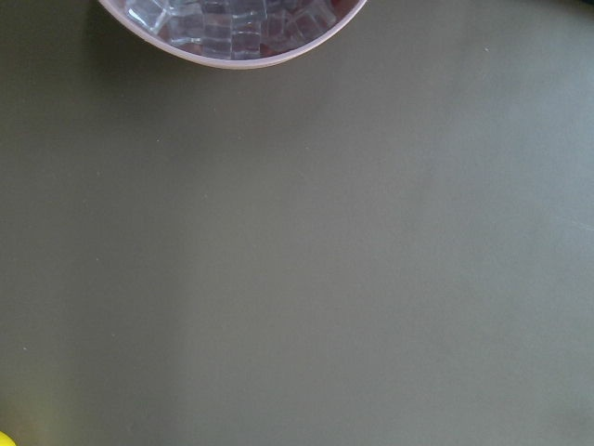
Q1. Say the depth of the surface at (77, 417). A rough figure will do. Tell me briefly.
A1. 0.36 m or so.

Q2. Next, the distance between the surface at (373, 402) and the surface at (197, 140). A rough figure will do. Tell me briefly.
A2. Somewhere around 0.27 m.

Q3. is the surface at (427, 124) further away than 0.2 m from cam
Write 1 for yes and 0 for no.
A3. 1

Q4. How far does the camera sit from the surface at (91, 252)? A rough figure will do. Tell me briefly.
A4. 0.35 m.

Q5. Measure how far the surface at (427, 124) and the surface at (30, 229) are from each other. A rough figure will do. Tell me briefly.
A5. approx 0.34 m

Q6. depth of the surface at (462, 344)
A rough figure will do. Answer in a sentence.
A6. I'd say 0.39 m.

